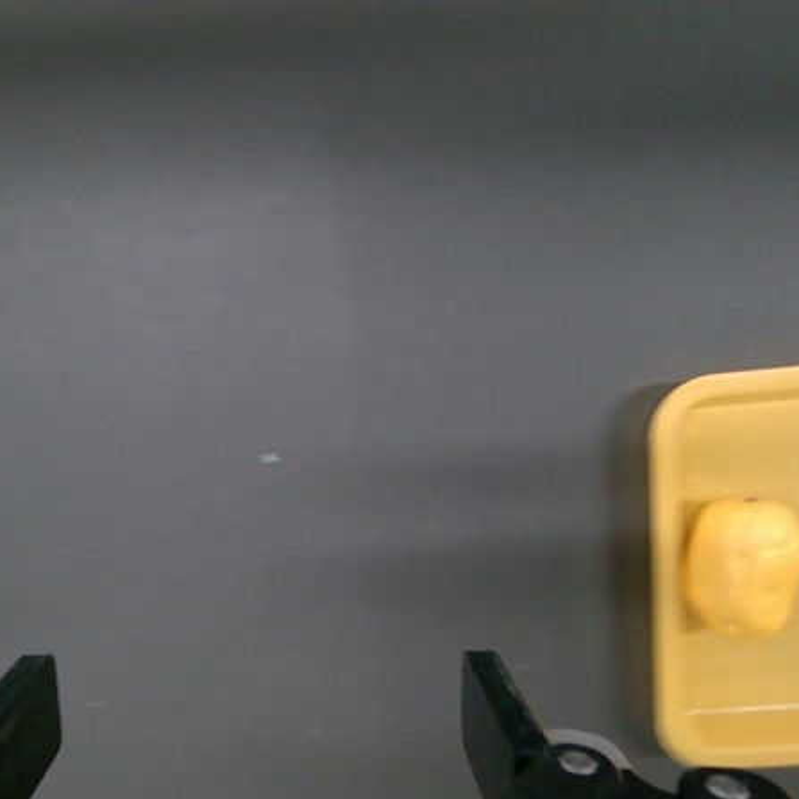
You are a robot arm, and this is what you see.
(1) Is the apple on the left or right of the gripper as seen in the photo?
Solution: right
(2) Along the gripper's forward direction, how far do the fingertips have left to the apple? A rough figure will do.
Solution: 24 centimeters
